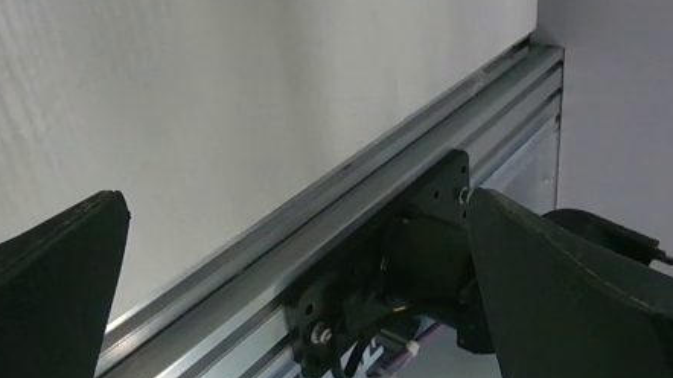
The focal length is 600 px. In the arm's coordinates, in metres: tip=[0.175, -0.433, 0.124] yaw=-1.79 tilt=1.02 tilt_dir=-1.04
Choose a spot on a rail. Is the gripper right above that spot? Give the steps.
Rail: pixel (251, 267)
Spot straight below the gripper: (73, 135)
Error right in the picture ≈ 0.099 m
Error up in the picture ≈ -0.096 m
Picture right, in the arm's axes = (cos(yaw), sin(yaw)) = (cos(-1.79), sin(-1.79)) = (-0.217, -0.976)
Picture up, in the arm's axes = (-sin(yaw), cos(yaw)) = (0.976, -0.217)
Move = error right × picture right + error up × picture up = 0.099 × (-0.217, -0.976) + (-0.096) × (0.976, -0.217) = (-0.115, -0.076) m
Target = tip + move = (0.175, -0.433) + (-0.115, -0.076) = (0.060, -0.509) m
Distance to move = √((-0.115)² + (-0.076)²) = 0.138 m
Lined up (within 0.02 m)? 0.138 ≥ 0.02, so no
